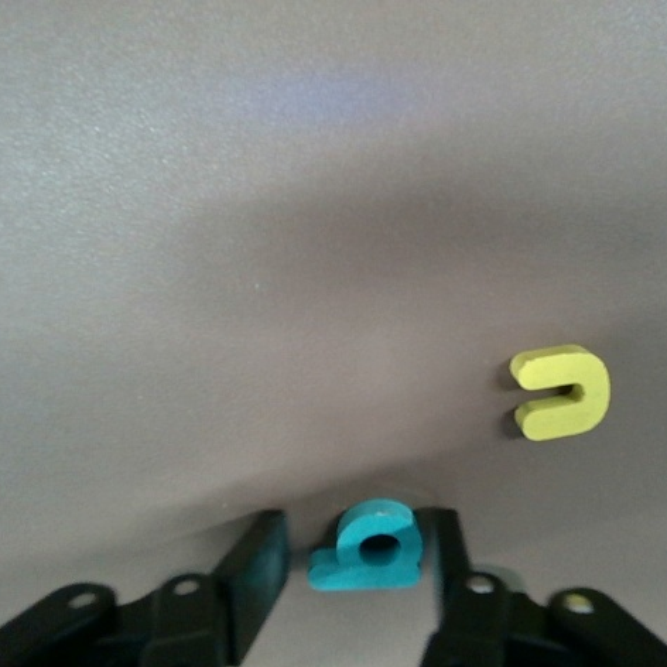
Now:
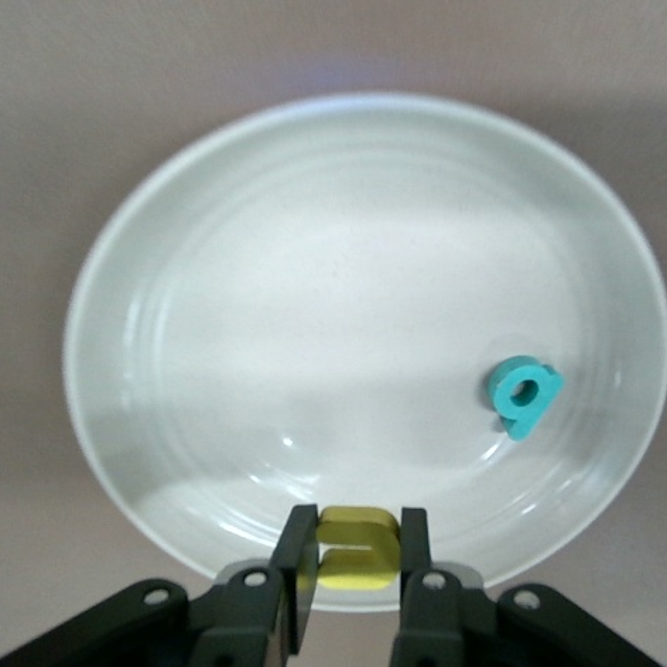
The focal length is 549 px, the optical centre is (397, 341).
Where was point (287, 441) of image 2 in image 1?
out of view
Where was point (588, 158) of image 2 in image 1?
out of view
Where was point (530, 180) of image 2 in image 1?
out of view
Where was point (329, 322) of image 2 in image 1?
out of view
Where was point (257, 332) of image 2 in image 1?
out of view
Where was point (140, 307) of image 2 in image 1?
out of view
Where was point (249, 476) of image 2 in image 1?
out of view
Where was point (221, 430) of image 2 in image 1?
out of view
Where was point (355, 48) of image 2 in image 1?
out of view
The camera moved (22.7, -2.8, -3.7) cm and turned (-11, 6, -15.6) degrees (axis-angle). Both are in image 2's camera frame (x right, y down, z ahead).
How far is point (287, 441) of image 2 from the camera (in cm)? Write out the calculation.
Match in image 1: out of view, so can't triangulate
Depth by eye ≈ 21.1 cm
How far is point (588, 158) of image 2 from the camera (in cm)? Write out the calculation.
Match in image 1: out of view, so can't triangulate
Depth by eye ≈ 17.6 cm
